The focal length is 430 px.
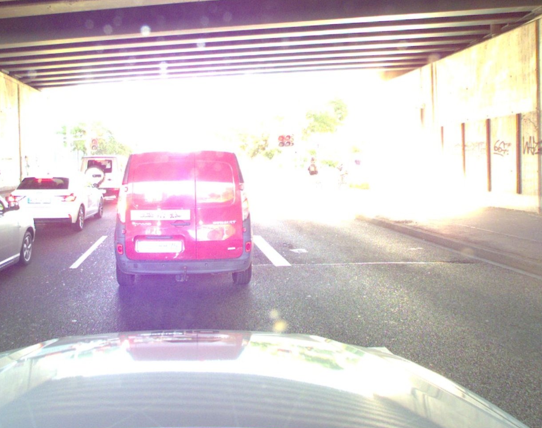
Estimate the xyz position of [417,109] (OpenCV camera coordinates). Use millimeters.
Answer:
(4950, -3725, 16472)

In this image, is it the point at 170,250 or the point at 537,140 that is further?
the point at 537,140

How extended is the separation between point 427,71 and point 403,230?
7937mm

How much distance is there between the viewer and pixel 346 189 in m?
21.1

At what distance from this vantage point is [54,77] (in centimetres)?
1586

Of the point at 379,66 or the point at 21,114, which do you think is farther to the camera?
the point at 379,66

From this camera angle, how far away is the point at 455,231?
372 inches

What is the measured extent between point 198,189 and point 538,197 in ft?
32.2

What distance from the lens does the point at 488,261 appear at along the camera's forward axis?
761 cm

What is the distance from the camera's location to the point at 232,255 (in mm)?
5305

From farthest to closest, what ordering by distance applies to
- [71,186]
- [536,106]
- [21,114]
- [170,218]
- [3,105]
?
[21,114]
[3,105]
[536,106]
[71,186]
[170,218]

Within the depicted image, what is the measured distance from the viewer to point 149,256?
16.5ft

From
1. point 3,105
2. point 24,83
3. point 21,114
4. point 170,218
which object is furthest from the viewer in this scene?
point 24,83

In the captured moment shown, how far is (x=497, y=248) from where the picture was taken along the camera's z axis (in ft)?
26.0

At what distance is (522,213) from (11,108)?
1584 cm

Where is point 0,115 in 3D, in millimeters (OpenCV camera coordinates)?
(-9371, -3301, 13013)

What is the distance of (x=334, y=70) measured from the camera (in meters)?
18.5

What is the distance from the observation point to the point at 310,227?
10756 millimetres

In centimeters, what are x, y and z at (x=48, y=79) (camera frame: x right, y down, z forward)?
(-934, -549, 1609)

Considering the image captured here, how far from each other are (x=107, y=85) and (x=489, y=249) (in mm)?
16121

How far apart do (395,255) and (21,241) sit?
19.5ft

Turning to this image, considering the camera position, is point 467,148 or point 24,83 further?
point 24,83

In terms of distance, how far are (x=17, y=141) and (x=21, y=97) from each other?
1.76m
